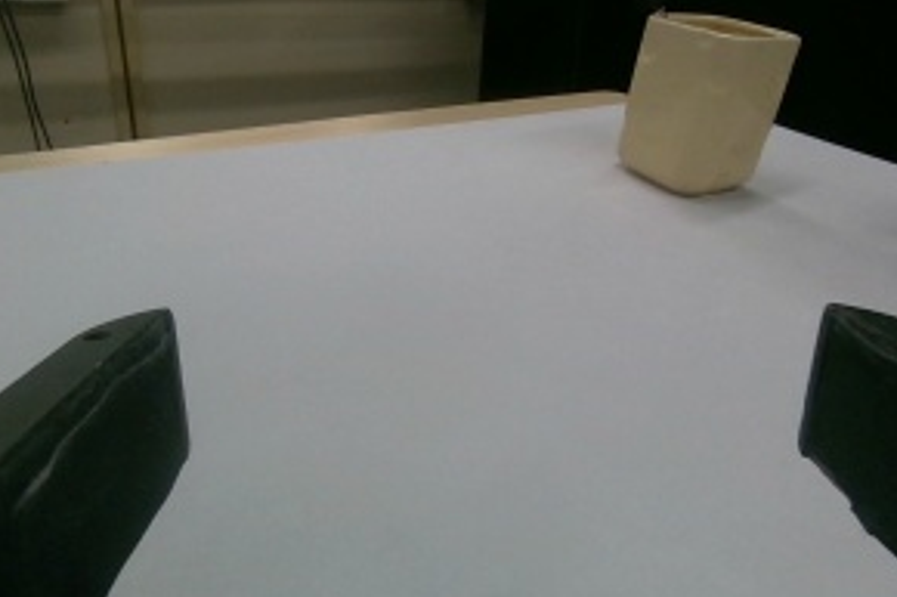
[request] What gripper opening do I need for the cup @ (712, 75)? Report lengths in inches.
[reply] 3.8 inches, roughly.
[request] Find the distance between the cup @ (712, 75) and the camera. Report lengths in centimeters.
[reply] Close to 42.5 centimeters.
